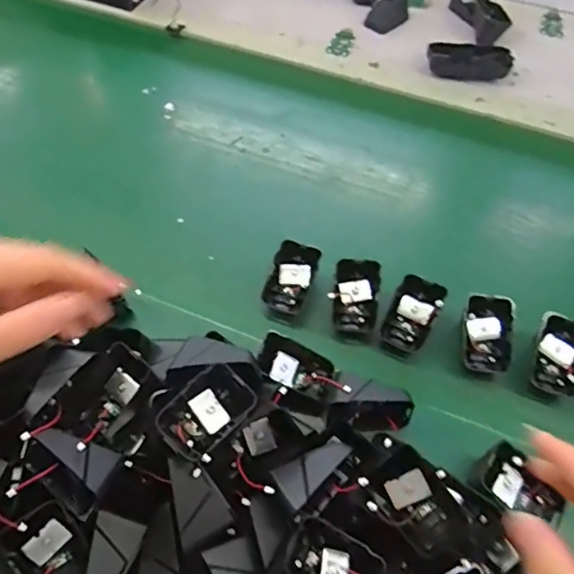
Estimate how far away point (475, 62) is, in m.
0.686
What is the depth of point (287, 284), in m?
0.487
